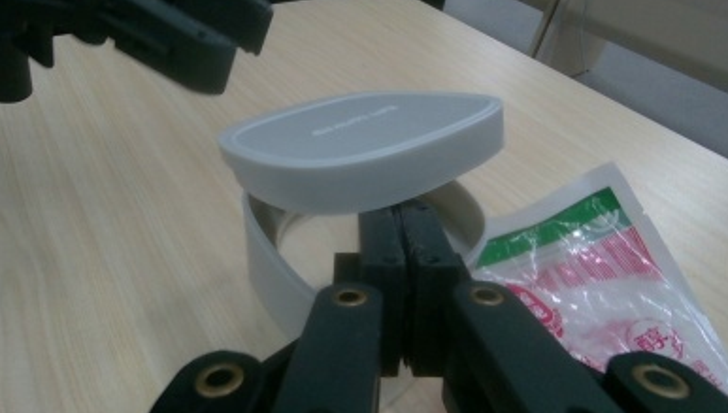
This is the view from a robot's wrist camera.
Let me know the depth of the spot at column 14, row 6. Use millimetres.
The depth is 123 millimetres.
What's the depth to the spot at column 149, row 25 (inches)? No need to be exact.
Depth: 5 inches.
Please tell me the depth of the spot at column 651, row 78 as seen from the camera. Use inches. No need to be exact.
It's about 80 inches away.
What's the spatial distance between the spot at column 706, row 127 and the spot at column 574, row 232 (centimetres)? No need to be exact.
I get 211 centimetres.
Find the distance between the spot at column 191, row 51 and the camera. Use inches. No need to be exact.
6 inches, roughly.
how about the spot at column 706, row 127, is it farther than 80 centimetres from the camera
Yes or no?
yes
